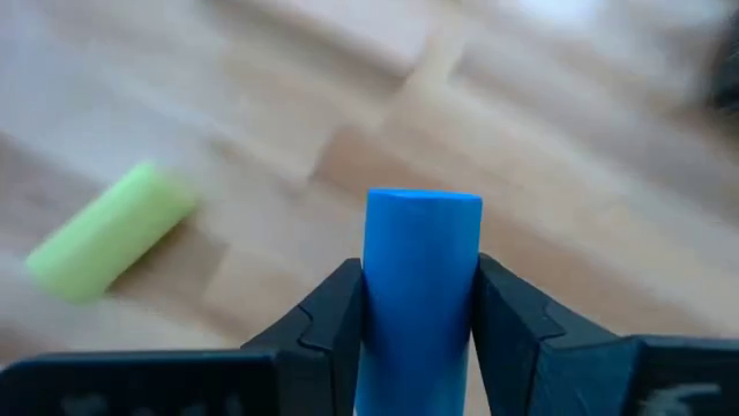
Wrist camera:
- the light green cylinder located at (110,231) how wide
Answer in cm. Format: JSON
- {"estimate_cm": 3.1}
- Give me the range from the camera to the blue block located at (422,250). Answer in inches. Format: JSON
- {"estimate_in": 3.4}
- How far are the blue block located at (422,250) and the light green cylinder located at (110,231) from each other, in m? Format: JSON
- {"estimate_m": 0.139}
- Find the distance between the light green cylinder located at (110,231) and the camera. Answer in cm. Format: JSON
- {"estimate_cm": 15.5}
